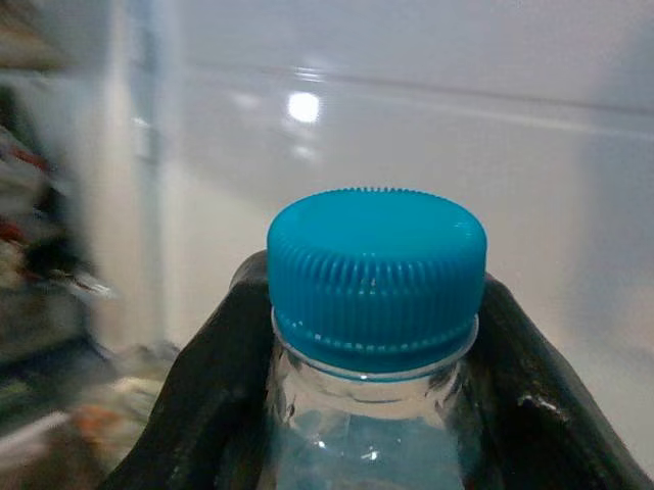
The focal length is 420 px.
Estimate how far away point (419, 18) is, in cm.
20.1
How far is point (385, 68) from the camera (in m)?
0.22
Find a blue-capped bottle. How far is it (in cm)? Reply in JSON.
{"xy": [375, 270], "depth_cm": 5.5}
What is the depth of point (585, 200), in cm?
17.5
